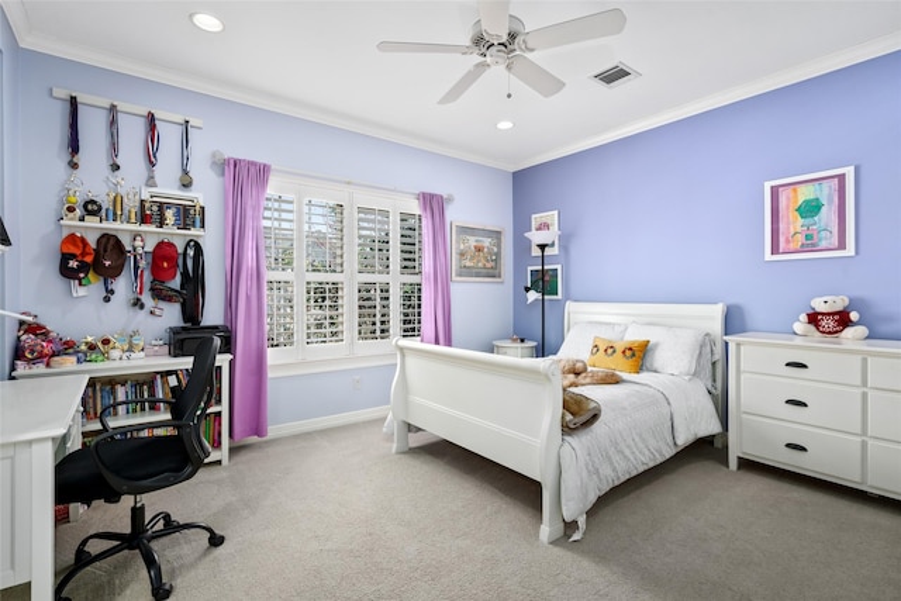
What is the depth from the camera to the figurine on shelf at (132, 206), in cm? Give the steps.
Opposite edges: (133, 187), (130, 224)
Real span across the view ~ 25.2 cm
Span in pixels = sqrt((133 - 130)**2 + (224 - 187)**2) = 37 px
Focal length ~ 430 px
Depth = focal length * real span / span in pixels = 430 * 25.2 / 37 = 292.9 cm
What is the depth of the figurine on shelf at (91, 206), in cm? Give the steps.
Opposite edges: (89, 190), (89, 222)
Real span across the view ~ 20.9 cm
Span in pixels = 222 - 190 = 32 px
Depth = focal length * real span / span in pixels = 430 * 20.9 / 32 = 280.8 cm
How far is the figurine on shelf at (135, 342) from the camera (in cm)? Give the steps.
Opposite edges: (134, 329), (134, 359)
Real span across the view ~ 19.9 cm
Span in pixels = 359 - 329 = 30 px
Depth = focal length * real span / span in pixels = 430 * 19.9 / 30 = 285.2 cm
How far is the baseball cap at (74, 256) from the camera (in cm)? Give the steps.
Opposite edges: (76, 232), (76, 280)
Real span across the view ~ 30.6 cm
Span in pixels = 280 - 232 = 48 px
Depth = focal length * real span / span in pixels = 430 * 30.6 / 48 = 274.1 cm
